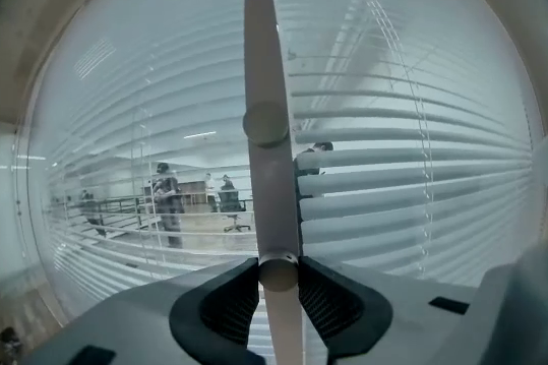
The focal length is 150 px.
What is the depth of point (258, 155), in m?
0.094
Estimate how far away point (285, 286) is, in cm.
8.6
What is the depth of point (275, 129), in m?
0.088
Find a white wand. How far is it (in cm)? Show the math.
Position in the image: (265, 78)
Edges: (251, 180), (294, 176)
Span in pixels = sqrt((294 - 251)^2 + (180 - 176)^2) = 43 px
Physical span ≈ 2.7 cm
Depth = focal length * physical span / span in pixels = 150 * 2.7 / 43 = 9.4 cm
